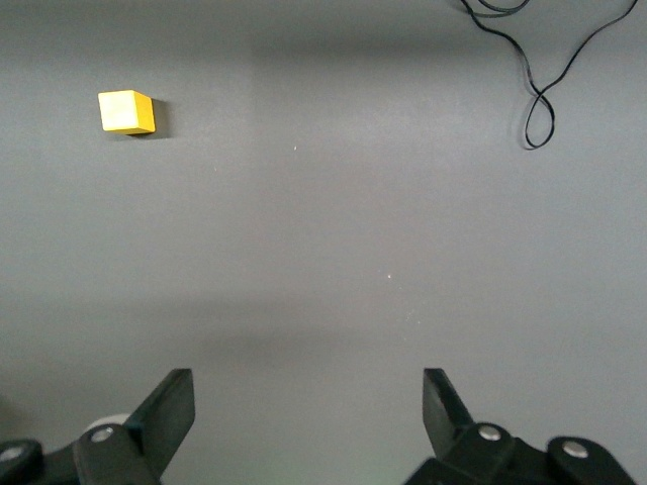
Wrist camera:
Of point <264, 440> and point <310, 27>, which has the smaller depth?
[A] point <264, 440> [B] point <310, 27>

B

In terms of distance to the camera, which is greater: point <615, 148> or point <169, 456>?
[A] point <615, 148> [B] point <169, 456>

A

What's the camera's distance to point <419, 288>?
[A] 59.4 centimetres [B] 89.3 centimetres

A

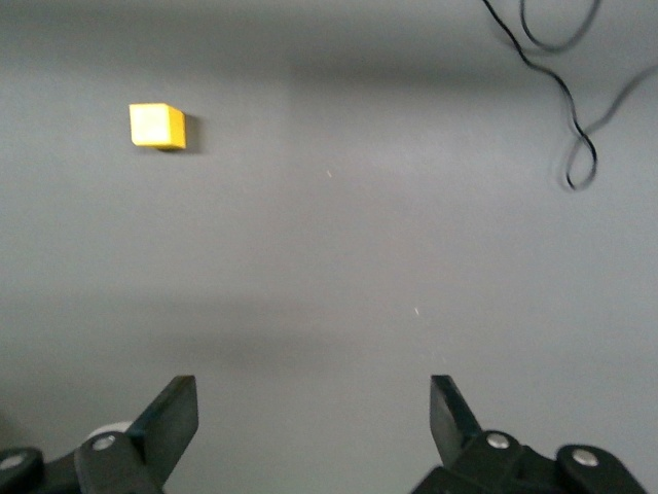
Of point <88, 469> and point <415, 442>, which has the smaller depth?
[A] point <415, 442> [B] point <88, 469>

B

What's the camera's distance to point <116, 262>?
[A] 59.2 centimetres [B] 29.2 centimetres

A

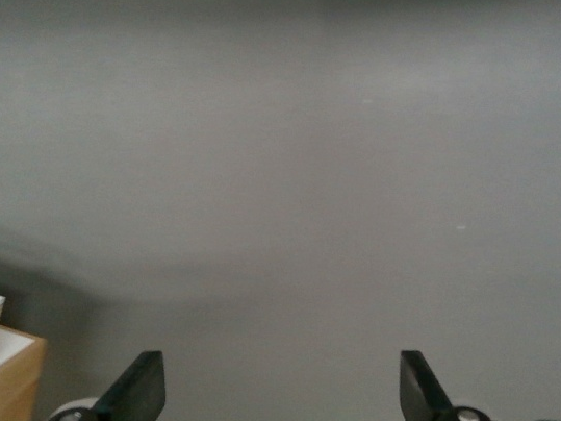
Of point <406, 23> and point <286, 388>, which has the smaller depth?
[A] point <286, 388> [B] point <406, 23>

B

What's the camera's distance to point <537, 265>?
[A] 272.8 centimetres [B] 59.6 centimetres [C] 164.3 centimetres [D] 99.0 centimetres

B

